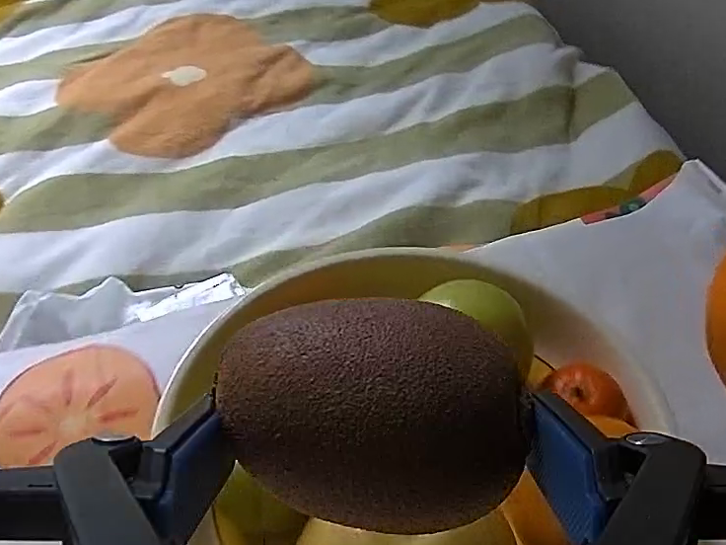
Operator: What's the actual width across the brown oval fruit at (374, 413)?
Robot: 60 millimetres.
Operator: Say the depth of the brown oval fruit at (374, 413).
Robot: 127 millimetres.
